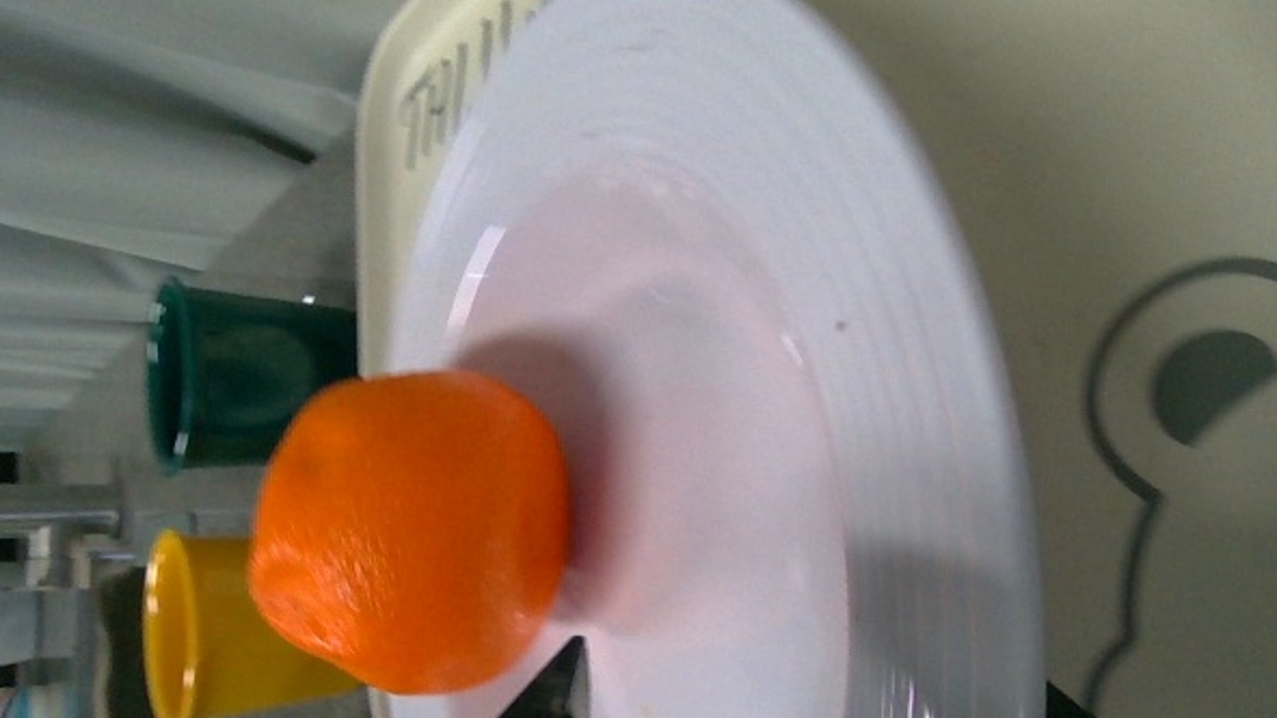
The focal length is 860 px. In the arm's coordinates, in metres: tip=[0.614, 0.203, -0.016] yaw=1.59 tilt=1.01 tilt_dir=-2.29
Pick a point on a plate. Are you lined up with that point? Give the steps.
Plate: at (688, 236)
Where the gripper would land if lowered vertically: (825, 650)
Gap right in the image ≈ -0.053 m
Gap up in the image ≈ 0.072 m
Image right, in the arm's axes = (cos(yaw), sin(yaw)) = (cos(1.59), sin(1.59)) = (-0.019, 1.000)
Image up, in the arm's axes = (-sin(yaw), cos(yaw)) = (-1.000, -0.019)
Move = gap right * image right + gap up * image up = -0.053 * (-0.019, 1.000) + 0.072 * (-1.000, -0.019) = (-0.071, -0.054) m
Goal = tip + move = (0.614, 0.203) + (-0.071, -0.054) = (0.543, 0.149) m
Length of the move = sqrt((-0.071)^2 + (-0.054)^2) = 0.089 m
Lined up (within 0.02 m)? 0.089 >= 0.02, so no
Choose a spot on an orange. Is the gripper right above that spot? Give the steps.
Orange: at (415, 509)
Where the gripper would land if lowered vertically: (825, 650)
Gap right in the image ≈ -0.096 m
Gap up in the image ≈ 0.018 m
Image right, in the arm's axes = (cos(yaw), sin(yaw)) = (cos(1.59), sin(1.59)) = (-0.019, 1.000)
Image up, in the arm's axes = (-sin(yaw), cos(yaw)) = (-1.000, -0.019)
Move = gap right * image right + gap up * image up = -0.096 * (-0.019, 1.000) + 0.018 * (-1.000, -0.019) = (-0.016, -0.096) m
Goal = tip + move = (0.614, 0.203) + (-0.016, -0.096) = (0.598, 0.107) m
Length of the move = sqrt((-0.016)^2 + (-0.096)^2) = 0.097 m
Lined up (within 0.02 m)? 0.097 >= 0.02, so no
